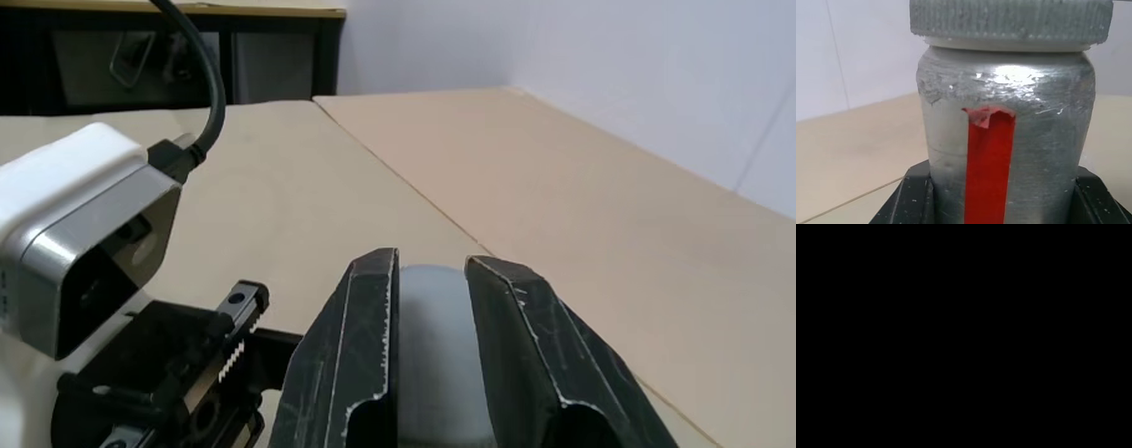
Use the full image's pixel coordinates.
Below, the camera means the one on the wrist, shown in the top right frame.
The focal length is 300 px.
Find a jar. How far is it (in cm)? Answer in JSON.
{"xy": [1004, 187], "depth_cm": 6.4}
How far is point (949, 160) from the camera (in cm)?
6.9
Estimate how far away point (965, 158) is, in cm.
6.6
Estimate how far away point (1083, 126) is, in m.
0.07
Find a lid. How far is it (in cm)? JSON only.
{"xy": [1011, 16], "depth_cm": 5.6}
